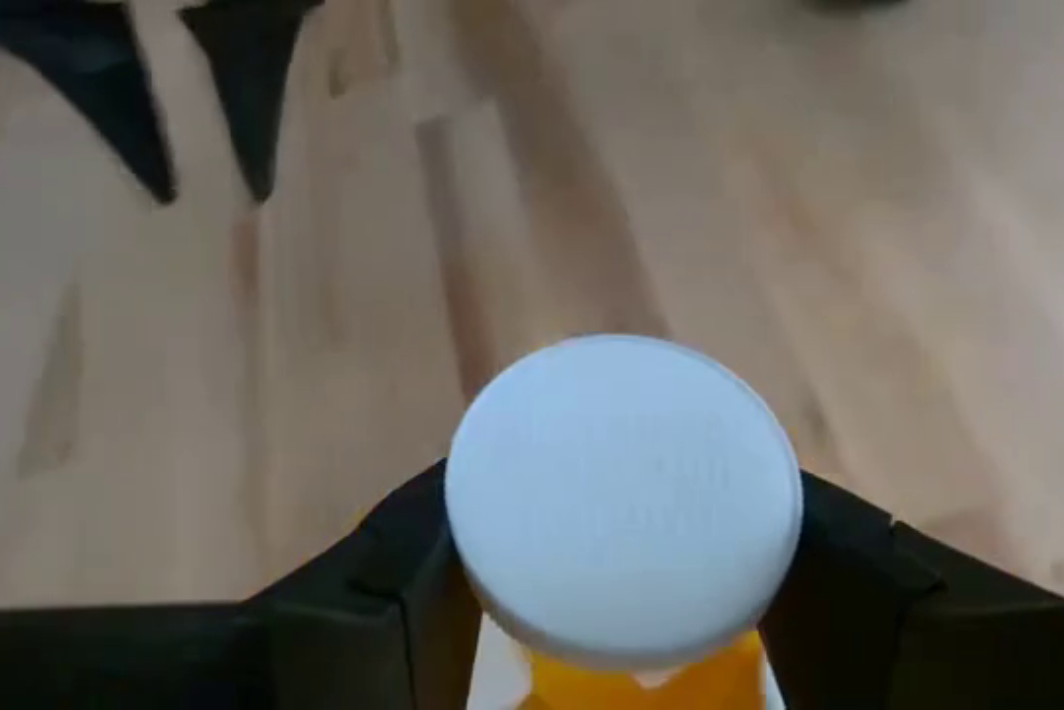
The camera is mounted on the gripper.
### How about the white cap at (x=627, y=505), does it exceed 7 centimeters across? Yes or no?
no

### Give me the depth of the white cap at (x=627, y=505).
Depth: 7.8 centimeters.

